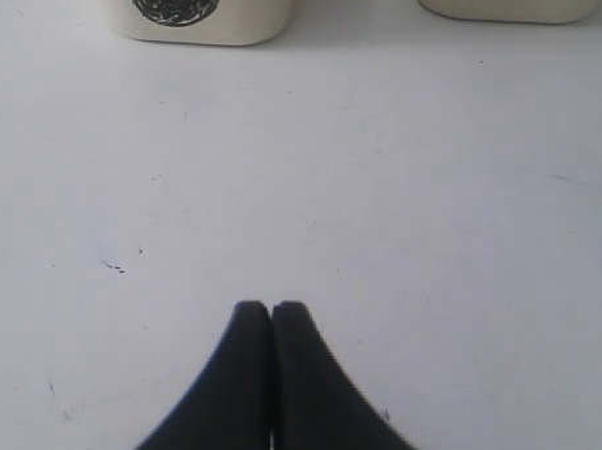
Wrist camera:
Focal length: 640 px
**Tell me the distance from the viewpoint to pixel (481, 145). A rough figure will do.**
It's 42 centimeters away.

**I need to know which of pixel (490, 388) and pixel (554, 8) is farther from the camera.**
The farther one is pixel (554, 8).

**If you measured straight from pixel (380, 283) to pixel (490, 388) with a ruler, what would you get? A rough figure will do.**
Somewhere around 7 centimeters.

**Length of the straight line joining pixel (175, 72) and pixel (250, 261)? A rough figure will do.**
~20 centimeters

**Pixel (136, 410) and pixel (175, 72): which is further from the camera?**
Looks like pixel (175, 72).

**From the camera, how far is pixel (380, 283)? A rough figure will do.**
I'd estimate 33 centimeters.

